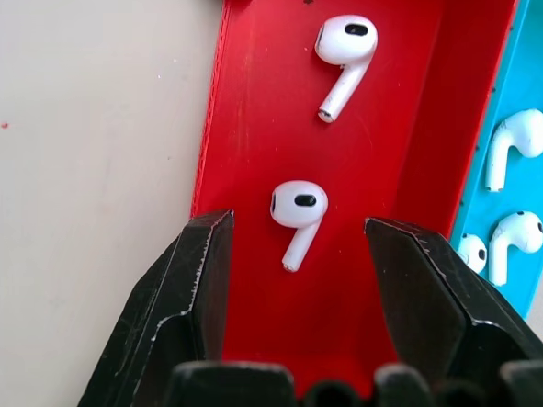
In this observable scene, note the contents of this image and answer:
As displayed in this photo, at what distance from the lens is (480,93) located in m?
0.098

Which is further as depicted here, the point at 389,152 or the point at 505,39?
the point at 389,152

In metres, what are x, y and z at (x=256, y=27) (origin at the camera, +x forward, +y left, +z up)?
(0.108, 0.004, 0.053)

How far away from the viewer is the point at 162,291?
6.5 cm

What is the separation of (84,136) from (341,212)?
85 millimetres

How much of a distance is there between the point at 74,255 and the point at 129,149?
0.125 ft

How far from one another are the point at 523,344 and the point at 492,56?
75 mm

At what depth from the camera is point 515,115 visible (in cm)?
12.7

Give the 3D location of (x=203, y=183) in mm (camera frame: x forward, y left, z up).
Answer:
(116, 21, 6)

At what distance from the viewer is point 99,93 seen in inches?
4.22

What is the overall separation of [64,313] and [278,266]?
0.235 feet

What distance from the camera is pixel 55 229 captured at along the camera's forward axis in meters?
0.112

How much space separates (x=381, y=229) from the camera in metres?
0.104

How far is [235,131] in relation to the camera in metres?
0.114

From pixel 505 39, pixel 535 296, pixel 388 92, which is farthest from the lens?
pixel 535 296

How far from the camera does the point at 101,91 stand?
107 mm

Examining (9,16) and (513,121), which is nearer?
(9,16)

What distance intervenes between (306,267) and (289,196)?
1.16 inches

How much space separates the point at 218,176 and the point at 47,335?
0.077 m

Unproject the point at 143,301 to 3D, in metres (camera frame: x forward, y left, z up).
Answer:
(0.064, 0.023, -0.017)

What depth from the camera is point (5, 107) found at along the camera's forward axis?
10.3 cm

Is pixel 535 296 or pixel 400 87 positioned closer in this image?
pixel 400 87

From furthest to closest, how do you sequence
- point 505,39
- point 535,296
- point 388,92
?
point 535,296 > point 388,92 > point 505,39
